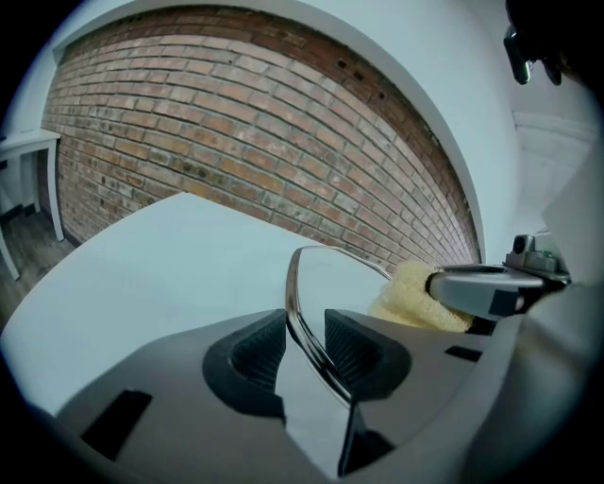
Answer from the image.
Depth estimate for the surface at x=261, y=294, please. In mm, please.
189 mm.

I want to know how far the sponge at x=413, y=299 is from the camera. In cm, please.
10.4 cm.

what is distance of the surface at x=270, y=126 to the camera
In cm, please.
37.8 cm.

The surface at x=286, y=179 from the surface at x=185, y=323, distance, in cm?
47.1 cm.

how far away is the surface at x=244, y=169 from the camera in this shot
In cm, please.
42.6 cm.

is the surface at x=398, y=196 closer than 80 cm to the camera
Yes.

